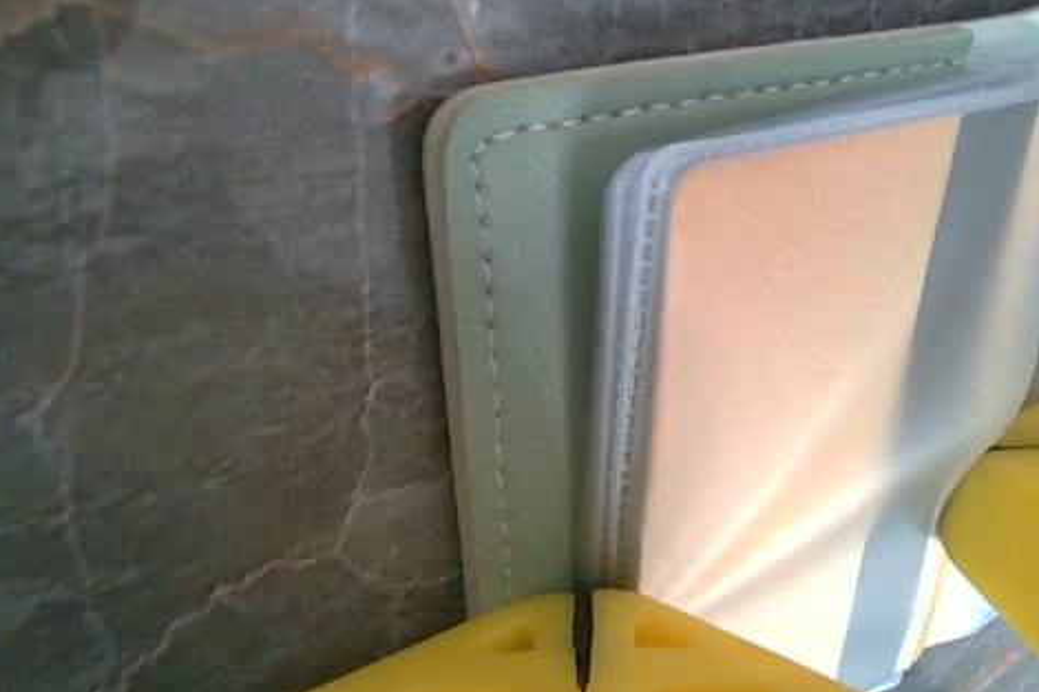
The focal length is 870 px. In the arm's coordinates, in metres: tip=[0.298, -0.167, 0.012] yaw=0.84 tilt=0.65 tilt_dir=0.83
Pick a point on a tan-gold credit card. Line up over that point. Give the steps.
Tan-gold credit card: at (803, 337)
Going straight down, the gripper lands at: (560, 614)
Offset right in the image ≈ 0.022 m
Offset up in the image ≈ 0.032 m
Image right, in the arm's axes = (cos(yaw), sin(yaw)) = (cos(0.84), sin(0.84)) = (0.667, 0.745)
Image up, in the arm's axes = (-sin(yaw), cos(yaw)) = (-0.745, 0.667)
Move = offset right × image right + offset up × image up = 0.022 × (0.667, 0.745) + 0.032 × (-0.745, 0.667) = (-0.009, 0.038) m
Goal = tip + move = (0.298, -0.167) + (-0.009, 0.038) = (0.289, -0.129) m
Distance to move = √((-0.009)² + 0.038²) = 0.039 m
Lined up before the move (within 0.02 m)? 0.039 ≥ 0.02, so no
